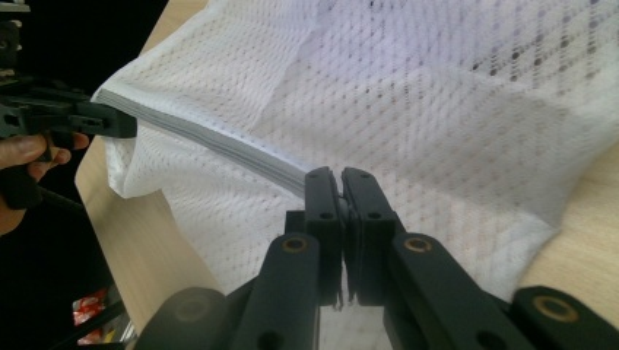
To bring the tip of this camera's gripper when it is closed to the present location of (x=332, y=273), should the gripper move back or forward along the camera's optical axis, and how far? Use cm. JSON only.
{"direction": "back", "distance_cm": 3.5}

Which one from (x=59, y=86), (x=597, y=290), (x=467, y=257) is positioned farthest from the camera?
(x=59, y=86)

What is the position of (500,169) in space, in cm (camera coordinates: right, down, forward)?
(7.4, -0.2, 12.3)

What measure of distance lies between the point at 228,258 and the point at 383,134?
115 mm

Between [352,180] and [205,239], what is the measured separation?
13.8 cm

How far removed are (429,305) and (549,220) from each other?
0.288ft

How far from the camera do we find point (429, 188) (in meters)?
0.142

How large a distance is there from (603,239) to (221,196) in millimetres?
177

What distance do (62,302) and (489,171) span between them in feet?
6.104

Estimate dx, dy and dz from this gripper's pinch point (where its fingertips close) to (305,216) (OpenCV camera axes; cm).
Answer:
(-1.0, 0.4, -3.4)

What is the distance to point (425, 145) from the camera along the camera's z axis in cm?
14.2

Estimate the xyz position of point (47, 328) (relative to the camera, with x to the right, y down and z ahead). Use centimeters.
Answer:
(-115.0, 68.0, 138.7)

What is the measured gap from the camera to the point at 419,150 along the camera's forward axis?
14.4 centimetres

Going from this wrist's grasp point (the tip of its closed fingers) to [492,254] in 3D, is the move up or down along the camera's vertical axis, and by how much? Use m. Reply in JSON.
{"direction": "down", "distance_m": 0.024}

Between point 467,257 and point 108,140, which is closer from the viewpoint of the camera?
point 467,257

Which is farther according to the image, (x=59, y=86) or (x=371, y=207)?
(x=59, y=86)

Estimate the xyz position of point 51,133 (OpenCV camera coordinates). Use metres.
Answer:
(-0.235, -0.038, 0.288)

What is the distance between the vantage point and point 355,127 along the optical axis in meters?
0.165

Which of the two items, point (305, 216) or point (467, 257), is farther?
point (467, 257)

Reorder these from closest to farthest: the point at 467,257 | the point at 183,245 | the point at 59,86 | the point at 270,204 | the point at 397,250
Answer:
the point at 397,250 → the point at 467,257 → the point at 270,204 → the point at 183,245 → the point at 59,86

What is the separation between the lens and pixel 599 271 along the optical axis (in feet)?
0.318

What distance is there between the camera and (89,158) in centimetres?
43.0

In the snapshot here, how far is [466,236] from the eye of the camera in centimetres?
12.7

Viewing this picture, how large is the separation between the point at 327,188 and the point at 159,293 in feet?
0.677

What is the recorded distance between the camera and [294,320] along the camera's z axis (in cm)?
5.0

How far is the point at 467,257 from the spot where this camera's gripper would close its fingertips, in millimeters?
61

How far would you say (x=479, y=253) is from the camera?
0.401 feet
